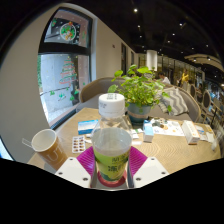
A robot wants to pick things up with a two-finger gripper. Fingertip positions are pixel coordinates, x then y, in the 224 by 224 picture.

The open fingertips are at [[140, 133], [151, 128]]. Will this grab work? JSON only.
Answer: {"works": false, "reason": "blocked"}

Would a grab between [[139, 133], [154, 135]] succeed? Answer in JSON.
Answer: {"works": true}

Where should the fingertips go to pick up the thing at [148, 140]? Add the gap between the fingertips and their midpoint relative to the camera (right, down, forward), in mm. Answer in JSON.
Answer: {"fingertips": [[140, 132], [154, 136]], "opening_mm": 71, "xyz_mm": [158, 104, 365]}

